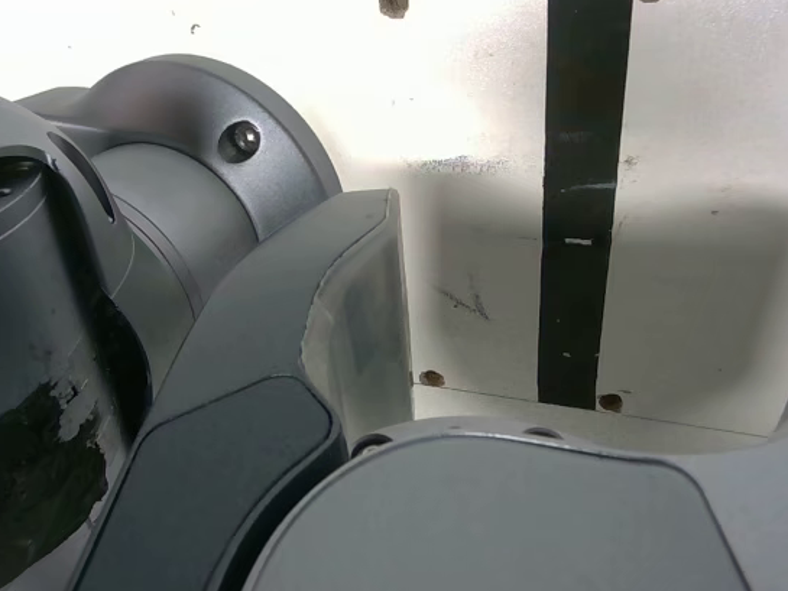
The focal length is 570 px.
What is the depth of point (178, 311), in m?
0.15
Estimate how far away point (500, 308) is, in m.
0.19
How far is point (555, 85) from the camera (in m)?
0.15
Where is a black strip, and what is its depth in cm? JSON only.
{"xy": [583, 177], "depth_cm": 16.0}
